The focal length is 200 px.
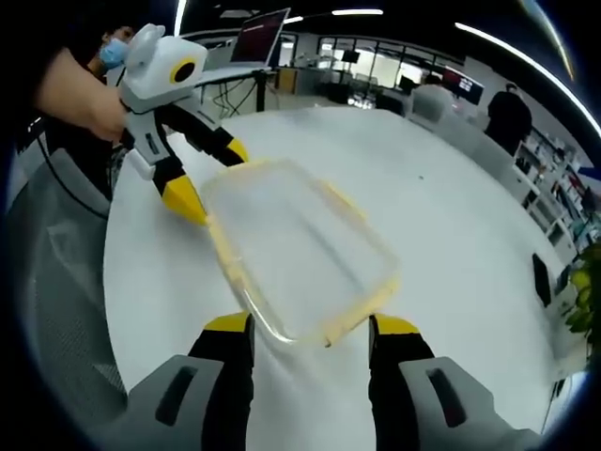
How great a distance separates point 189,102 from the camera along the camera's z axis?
15.6 cm

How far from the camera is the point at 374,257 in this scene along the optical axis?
22.3 cm

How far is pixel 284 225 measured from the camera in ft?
0.784

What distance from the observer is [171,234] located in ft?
0.683

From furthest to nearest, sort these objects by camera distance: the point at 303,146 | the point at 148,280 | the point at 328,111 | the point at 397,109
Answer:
the point at 397,109 → the point at 328,111 → the point at 303,146 → the point at 148,280

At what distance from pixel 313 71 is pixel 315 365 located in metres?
5.412

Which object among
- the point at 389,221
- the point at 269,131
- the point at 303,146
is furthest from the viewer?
the point at 269,131

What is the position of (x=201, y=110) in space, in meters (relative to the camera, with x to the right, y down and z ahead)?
(-0.120, -0.133, 0.169)

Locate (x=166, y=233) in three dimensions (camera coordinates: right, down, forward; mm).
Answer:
(-182, 5, 208)

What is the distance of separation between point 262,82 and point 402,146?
0.607 metres

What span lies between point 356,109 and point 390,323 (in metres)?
0.910

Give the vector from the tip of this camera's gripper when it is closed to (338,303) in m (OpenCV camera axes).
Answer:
(0.017, 0.016, 0.054)

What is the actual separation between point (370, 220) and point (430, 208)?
14.4cm

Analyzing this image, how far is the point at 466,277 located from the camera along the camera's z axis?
0.216 metres

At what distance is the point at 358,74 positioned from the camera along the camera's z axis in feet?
12.287

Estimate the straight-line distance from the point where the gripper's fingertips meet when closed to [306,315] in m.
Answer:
0.051

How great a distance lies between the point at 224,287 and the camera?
0.177 m

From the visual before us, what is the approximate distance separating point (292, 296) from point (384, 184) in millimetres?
260

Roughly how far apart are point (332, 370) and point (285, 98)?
4.736 meters

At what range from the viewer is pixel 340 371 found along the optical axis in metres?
0.137

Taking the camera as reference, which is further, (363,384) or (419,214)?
(419,214)

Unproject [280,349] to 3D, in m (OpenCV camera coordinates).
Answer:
(-0.025, 0.103, 0.146)

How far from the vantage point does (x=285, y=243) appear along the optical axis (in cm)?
22.2

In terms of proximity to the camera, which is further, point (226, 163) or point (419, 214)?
point (419, 214)

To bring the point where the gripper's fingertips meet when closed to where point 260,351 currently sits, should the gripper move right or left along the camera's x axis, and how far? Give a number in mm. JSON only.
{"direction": "left", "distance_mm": 53}

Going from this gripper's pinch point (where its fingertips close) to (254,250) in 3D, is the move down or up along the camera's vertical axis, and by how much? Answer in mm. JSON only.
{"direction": "up", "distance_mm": 32}

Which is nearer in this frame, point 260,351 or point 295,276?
point 260,351
